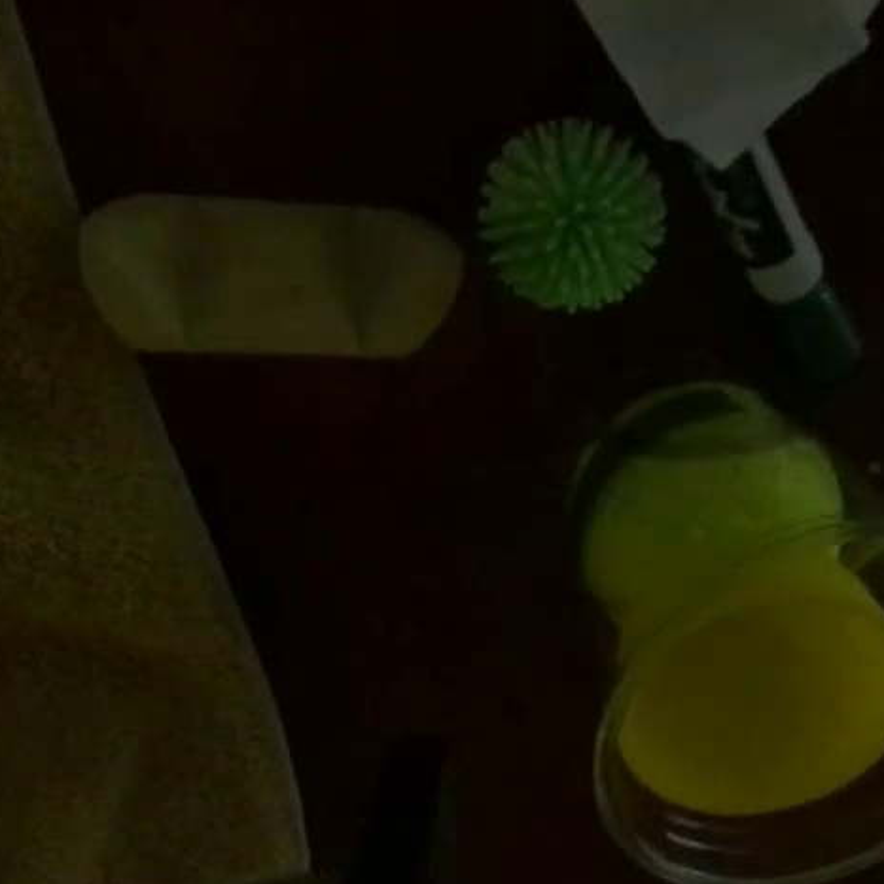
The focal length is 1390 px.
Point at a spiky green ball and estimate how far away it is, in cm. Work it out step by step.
Pixel: (574, 190)
Edges: (572, 120), (572, 311)
Apparent size = 311 − 120 = 191 px
True size ≈ 3.8 cm
Distance = focal length × true size ÷ apparent size = 1390 × 3.8 ÷ 191 = 27.7 cm
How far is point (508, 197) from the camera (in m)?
0.284
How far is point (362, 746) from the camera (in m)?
0.385
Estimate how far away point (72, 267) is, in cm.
27.8
